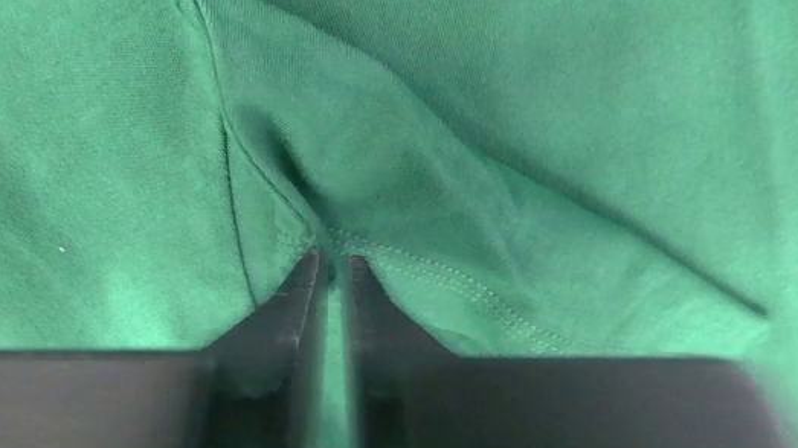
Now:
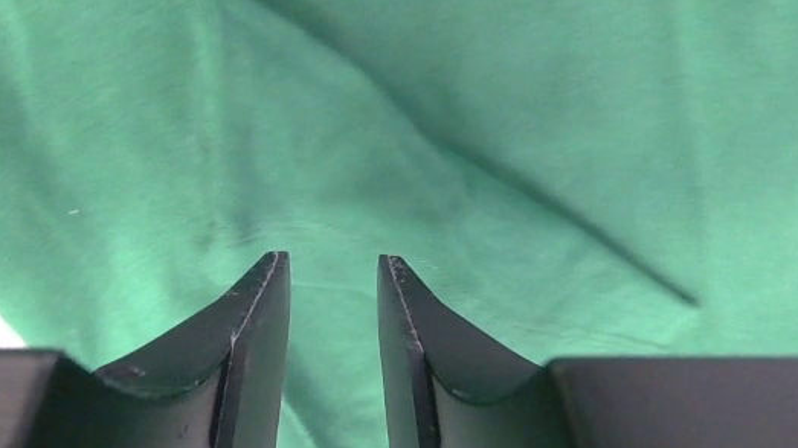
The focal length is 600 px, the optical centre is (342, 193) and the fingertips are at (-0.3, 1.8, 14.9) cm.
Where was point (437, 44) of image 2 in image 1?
[469, 37]
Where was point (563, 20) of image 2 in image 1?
[615, 3]
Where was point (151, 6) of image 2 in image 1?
[134, 11]
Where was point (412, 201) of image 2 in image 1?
[452, 215]
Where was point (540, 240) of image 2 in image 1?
[597, 253]
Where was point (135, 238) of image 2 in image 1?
[133, 275]
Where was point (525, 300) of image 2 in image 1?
[587, 324]
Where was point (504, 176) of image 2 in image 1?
[551, 183]
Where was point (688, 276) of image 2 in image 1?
[759, 285]
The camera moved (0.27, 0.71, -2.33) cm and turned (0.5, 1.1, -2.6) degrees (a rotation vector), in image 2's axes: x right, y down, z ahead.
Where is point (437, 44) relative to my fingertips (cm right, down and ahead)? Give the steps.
In image 1: (469, 37)
Lens distortion: small
Corrected for the turn = (469, 37) rotated by (-0.5, -1.1, 2.6) degrees = (464, 49)
Disparity in x = 464 - 437 = 27 px
Pixels from centre = 464 - 342 = 122 px
Depth = (focal length × move right - pixels from centre × move ahead) / disparity = (600 × 0.27 - 122 × (-2.33)) / 27 = (162 - (-284.26)) / 27 = 446.26 / 27 = 16.5 cm
Right of the camera = (x - centre x) × depth / focal length = (437 - 342) × 16.5 / 600 = 2.6 cm
Down from the camera = (y - centre y) × depth / focal length = (44 - 193) × 16.5 / 600 = -4.1 cm
Offset = (right, down, depth) - fingertips = (2.6, -4.1, 16.5) - (-0.3, 1.8, 14.9) = (2.9, -5.9, 1.6) cm
Between the fingers? no
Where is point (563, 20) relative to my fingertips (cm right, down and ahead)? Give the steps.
In image 1: (615, 3)
Lens distortion: small
Corrected for the turn = (615, 3) rotated by (-0.5, -1.1, 2.6) degrees = (609, 23)
Disparity in x = 609 - 563 = 46 px
Pixels from centre = 609 - 342 = 267 px
Depth = (focal length × move right - pixels from centre × move ahead) / disparity = (600 × 0.27 - 267 × (-2.33)) / 46 = (162 - (-622.11)) / 46 = 784.11 / 46 = 17.0 cm
Right of the camera = (x - centre x) × depth / focal length = (563 - 342) × 17.0 / 600 = 6.3 cm
Down from the camera = (y - centre y) × depth / focal length = (20 - 193) × 17.0 / 600 = -4.9 cm
Offset = (right, down, depth) - fingertips = (6.3, -4.9, 17.0) - (-0.3, 1.8, 14.9) = (6.6, -6.7, 2.1) cm
Between the fingers? no
